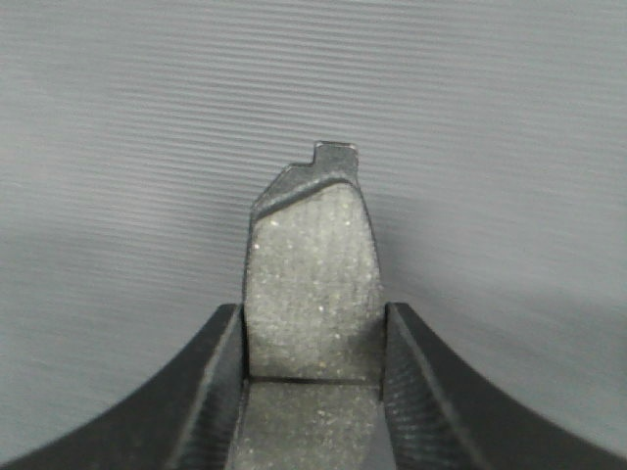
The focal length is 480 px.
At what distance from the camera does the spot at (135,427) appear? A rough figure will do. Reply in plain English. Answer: About 7cm.
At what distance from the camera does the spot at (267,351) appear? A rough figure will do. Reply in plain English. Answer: About 12cm.
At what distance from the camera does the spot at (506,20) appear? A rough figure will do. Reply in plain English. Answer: About 16cm.
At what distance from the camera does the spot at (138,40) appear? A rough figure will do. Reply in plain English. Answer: About 17cm.
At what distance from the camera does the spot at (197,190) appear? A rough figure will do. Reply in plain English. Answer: About 17cm.
